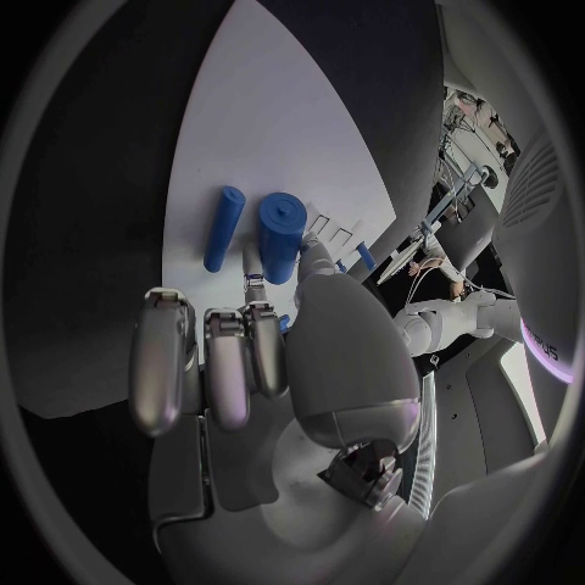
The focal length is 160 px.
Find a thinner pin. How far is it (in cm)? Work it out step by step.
Position in the image: (223, 227)
Edge pixels: (211, 272), (235, 188)
Span in the image = √((235 - 211)² + (272 - 188)²) = 87 px
Real span ≈ 5.1 cm
Depth = focal length · real span / span in the image = 160 · 5.1 / 87 = 9.4 cm
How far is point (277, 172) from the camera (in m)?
0.099
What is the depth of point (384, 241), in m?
0.418
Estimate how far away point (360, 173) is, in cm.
14.3
